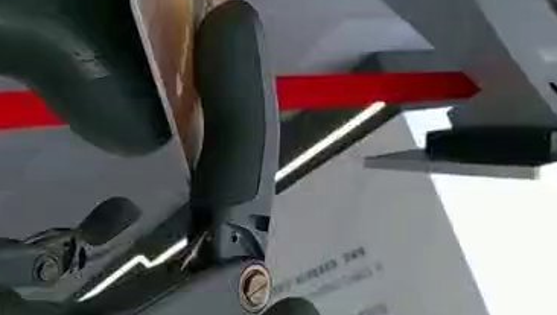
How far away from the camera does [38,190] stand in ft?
10.856

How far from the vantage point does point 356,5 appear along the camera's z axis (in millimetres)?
2636

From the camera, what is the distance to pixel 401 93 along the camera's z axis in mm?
1050

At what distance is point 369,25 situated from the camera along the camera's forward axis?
2.851 m

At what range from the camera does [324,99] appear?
966 mm

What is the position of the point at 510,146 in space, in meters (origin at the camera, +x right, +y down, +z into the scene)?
(0.335, -0.016, 1.004)

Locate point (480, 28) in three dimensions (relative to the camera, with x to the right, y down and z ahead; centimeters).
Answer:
(31.3, -20.5, 107.4)

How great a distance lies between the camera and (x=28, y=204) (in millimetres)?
3463

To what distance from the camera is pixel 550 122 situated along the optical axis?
100.5cm

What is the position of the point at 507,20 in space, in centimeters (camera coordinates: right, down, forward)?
(36.0, -21.9, 109.2)

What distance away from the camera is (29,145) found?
273.8 cm

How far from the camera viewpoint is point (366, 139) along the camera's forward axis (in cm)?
328.2
